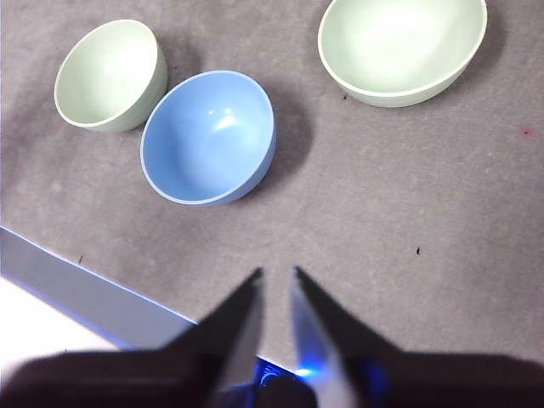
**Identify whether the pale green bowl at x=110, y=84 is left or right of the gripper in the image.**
Easy: left.

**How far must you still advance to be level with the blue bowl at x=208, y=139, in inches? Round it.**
Estimated 12 inches.

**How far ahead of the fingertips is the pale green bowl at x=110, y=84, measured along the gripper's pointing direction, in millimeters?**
Approximately 383 millimeters.

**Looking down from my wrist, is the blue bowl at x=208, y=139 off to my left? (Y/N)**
Y

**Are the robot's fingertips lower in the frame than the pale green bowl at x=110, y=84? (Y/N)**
Y.

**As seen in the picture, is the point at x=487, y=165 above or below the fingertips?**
The point at x=487, y=165 appears above the fingertips in the picture.

